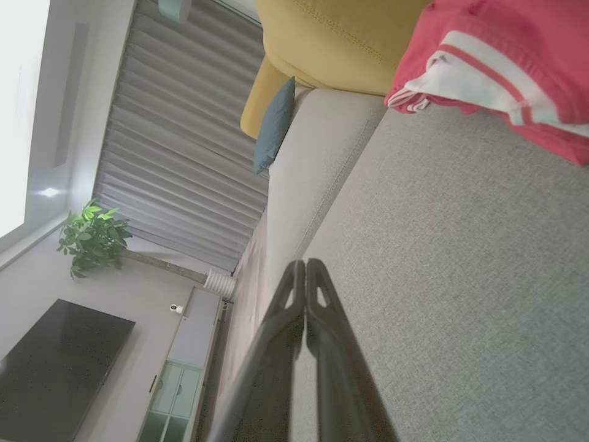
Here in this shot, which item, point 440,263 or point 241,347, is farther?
point 241,347

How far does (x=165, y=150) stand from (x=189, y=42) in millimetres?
1238

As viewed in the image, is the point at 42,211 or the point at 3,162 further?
the point at 42,211

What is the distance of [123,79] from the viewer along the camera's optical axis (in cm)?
353.5

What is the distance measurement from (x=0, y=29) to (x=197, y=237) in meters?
2.794

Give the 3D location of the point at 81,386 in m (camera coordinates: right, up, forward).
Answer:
(-1.677, -1.300, 2.275)

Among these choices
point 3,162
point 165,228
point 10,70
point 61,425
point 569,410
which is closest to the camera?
point 569,410

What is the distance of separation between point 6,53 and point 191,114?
1.666 m

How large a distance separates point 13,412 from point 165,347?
3.979ft

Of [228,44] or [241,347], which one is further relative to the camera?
[228,44]

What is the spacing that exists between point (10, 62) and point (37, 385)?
101.69 inches

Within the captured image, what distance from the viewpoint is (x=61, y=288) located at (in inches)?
118.77

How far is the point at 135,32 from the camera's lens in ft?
11.046

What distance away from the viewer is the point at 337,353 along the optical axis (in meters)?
0.065

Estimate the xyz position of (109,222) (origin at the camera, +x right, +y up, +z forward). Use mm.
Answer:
(-2078, -20, 3438)

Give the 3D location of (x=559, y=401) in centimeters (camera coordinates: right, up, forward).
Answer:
(11.8, -8.0, 12.0)

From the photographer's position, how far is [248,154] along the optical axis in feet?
12.864

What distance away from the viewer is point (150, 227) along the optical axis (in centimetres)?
427.8

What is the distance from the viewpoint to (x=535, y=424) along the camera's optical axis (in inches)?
4.89

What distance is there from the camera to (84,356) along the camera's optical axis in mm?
2483

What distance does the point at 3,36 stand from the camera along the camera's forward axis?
2.350 meters

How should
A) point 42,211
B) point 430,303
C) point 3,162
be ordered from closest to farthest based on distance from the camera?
1. point 430,303
2. point 3,162
3. point 42,211

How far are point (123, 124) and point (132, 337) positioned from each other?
2474 mm
